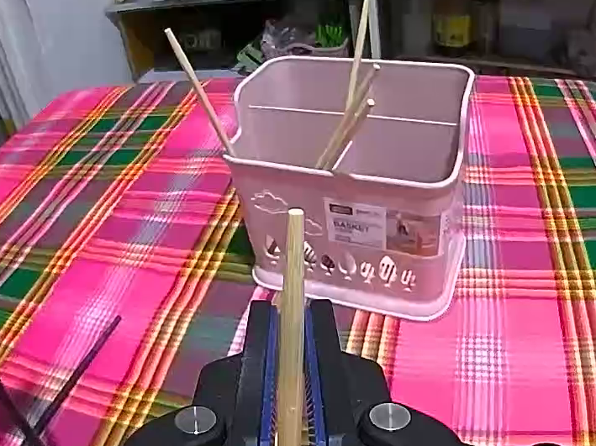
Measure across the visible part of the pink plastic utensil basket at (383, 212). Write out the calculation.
Physical span: about 14.2 cm
Edge pixels: (232, 181), (462, 193)
Span in the image = sqrt((462 - 232)^2 + (193 - 181)^2) = 230 px
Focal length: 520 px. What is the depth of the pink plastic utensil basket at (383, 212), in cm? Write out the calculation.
Depth = focal length * physical span / span in the image = 520 * 14.2 / 230 = 32.1 cm
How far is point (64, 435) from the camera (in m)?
0.285
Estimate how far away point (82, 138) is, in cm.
63.1
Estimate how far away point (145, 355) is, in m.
0.334
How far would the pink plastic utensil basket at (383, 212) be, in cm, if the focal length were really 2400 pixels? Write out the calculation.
Depth = focal length * physical span / span in the image = 2400 * 14.2 / 230 = 148.2 cm
